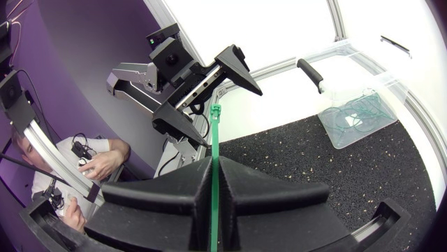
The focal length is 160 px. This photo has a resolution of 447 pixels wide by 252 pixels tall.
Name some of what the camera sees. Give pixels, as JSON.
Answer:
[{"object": "green cable tie", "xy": [215, 140]}]

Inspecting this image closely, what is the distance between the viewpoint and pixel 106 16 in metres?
1.07

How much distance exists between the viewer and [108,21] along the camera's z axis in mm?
1104

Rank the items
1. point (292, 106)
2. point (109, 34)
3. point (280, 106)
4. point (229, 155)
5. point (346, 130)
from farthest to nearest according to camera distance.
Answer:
point (109, 34)
point (280, 106)
point (292, 106)
point (229, 155)
point (346, 130)

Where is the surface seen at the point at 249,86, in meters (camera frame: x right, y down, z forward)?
(0.036, -0.035, 0.173)

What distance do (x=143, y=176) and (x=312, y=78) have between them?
1.79 m

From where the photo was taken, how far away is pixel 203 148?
499 millimetres

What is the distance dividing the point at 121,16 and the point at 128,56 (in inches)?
20.41

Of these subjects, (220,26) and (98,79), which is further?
(98,79)

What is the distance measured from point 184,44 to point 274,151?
1.923 ft

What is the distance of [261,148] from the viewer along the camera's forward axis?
0.40m

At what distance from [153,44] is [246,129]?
0.38 m

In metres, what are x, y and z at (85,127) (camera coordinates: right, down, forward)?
(-1.238, 0.091, 1.118)

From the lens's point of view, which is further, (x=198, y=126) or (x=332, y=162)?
(x=198, y=126)

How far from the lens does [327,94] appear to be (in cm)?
19.6

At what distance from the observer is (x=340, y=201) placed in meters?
0.20

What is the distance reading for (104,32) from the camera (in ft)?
3.53

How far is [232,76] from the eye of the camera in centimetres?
19.7
